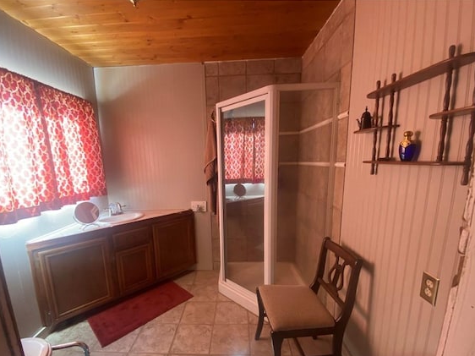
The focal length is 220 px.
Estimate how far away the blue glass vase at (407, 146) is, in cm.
95.9
